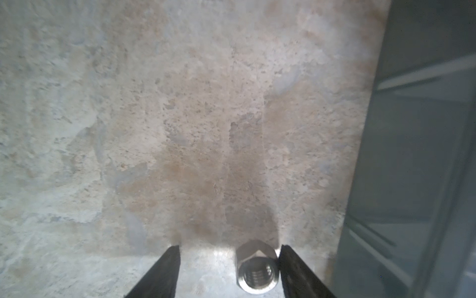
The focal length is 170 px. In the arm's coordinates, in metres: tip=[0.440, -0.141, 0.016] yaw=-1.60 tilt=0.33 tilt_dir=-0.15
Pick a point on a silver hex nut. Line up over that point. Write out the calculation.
Silver hex nut: pixel (257, 273)
Where the gripper would land: (228, 246)
Gap right in the image ~ 0.015 m
Gap up in the image ~ -0.006 m
Image right, in the arm's axes = (cos(yaw), sin(yaw)) = (cos(-1.60), sin(-1.60)) = (-0.029, -1.000)
Image up, in the arm's axes = (-sin(yaw), cos(yaw)) = (1.000, -0.029)
Move = gap right * image right + gap up * image up = 0.015 * (-0.029, -1.000) + (-0.006) * (1.000, -0.029) = (-0.006, -0.015) m
New position = tip + move = (0.440, -0.141) + (-0.006, -0.015) = (0.434, -0.156) m
Distance to move = sqrt((-0.006)**2 + (-0.015)**2) = 0.016 m
Lined up to begin with (within 0.02 m)? 0.016 < 0.02, so yes
